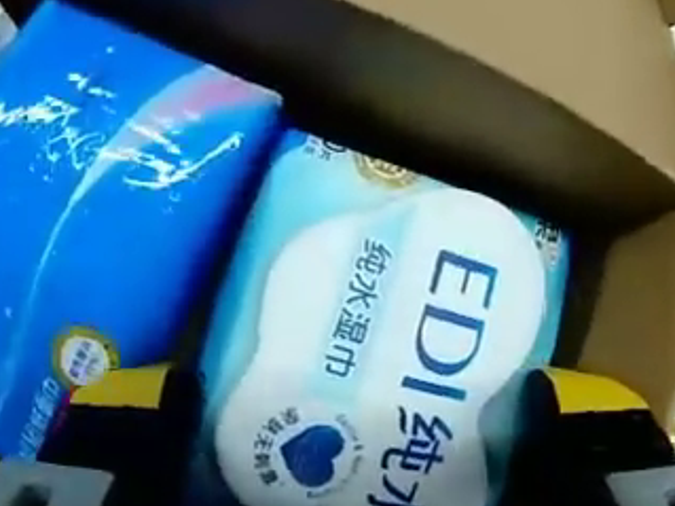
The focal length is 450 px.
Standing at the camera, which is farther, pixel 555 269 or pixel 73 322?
pixel 555 269

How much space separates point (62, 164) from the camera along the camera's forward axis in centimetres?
9.9

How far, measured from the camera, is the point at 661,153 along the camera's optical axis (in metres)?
0.093

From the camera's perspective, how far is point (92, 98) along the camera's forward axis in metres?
0.102

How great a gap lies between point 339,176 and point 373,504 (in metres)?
0.086

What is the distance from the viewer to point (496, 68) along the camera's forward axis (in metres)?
0.087

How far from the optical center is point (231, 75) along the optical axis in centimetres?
11.1

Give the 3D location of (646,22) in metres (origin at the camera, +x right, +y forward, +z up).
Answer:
(0.115, 0.119, 0.078)

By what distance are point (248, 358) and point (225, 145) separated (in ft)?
0.174

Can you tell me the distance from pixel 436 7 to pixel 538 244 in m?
0.073

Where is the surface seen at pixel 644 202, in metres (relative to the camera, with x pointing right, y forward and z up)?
(0.086, 0.104, 0.010)

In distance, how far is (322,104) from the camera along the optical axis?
12.2 centimetres

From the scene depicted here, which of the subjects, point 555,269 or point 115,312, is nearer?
point 115,312

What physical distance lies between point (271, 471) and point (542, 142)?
10.4 centimetres

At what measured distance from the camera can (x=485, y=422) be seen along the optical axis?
0.108 meters

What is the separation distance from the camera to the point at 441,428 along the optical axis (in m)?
0.105

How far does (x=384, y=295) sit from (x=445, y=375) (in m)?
0.026

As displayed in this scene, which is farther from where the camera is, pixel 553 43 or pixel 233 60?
pixel 233 60

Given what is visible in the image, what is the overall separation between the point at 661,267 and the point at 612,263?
0.021 m

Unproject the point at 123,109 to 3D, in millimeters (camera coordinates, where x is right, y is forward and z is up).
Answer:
(-56, 103, 36)

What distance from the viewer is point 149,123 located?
0.341 ft
